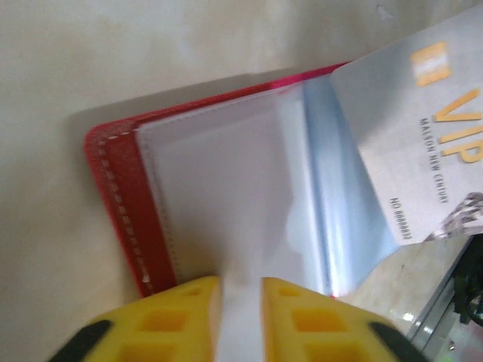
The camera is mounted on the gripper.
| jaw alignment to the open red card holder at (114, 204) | left 31 mm; up 34 mm |
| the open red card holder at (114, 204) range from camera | 74 mm |
